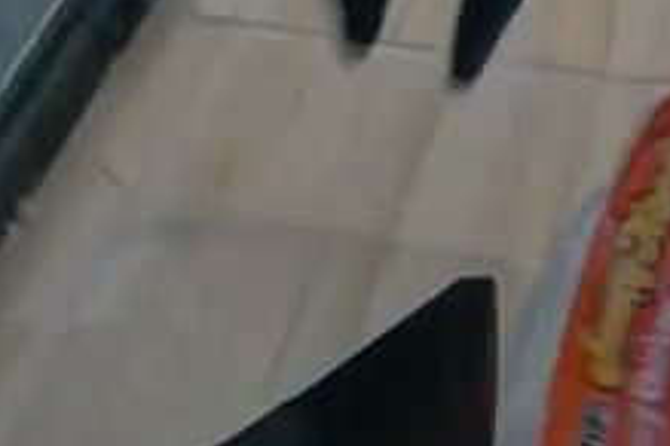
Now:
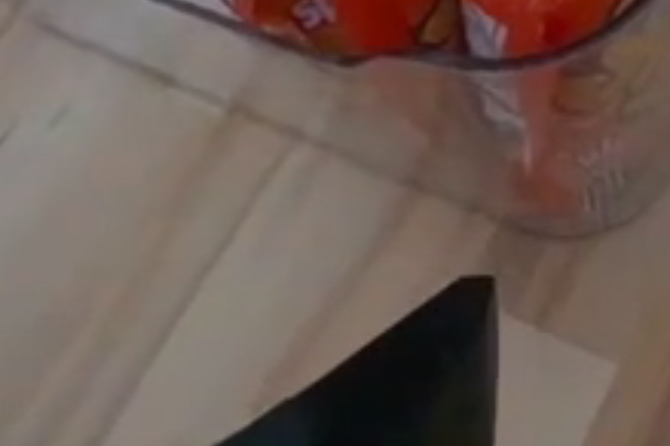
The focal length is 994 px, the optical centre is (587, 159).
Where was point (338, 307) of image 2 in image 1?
out of view
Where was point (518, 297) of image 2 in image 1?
out of view
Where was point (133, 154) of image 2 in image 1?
out of view
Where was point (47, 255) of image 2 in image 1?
out of view
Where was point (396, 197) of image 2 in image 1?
out of view
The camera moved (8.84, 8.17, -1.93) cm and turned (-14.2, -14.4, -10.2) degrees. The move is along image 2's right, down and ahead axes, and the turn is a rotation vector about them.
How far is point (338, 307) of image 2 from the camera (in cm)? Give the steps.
In image 1: out of view, so can't triangulate
Depth by eye ≈ 26.2 cm
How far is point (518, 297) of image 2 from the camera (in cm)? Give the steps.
In image 1: out of view, so can't triangulate
Depth by eye ≈ 25.7 cm
